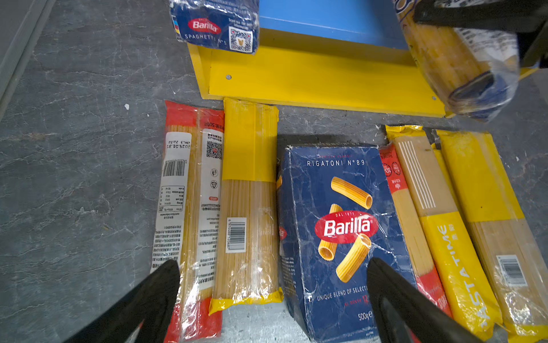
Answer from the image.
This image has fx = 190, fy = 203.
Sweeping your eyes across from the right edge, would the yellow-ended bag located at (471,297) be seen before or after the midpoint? before
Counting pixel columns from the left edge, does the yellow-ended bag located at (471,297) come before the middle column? no
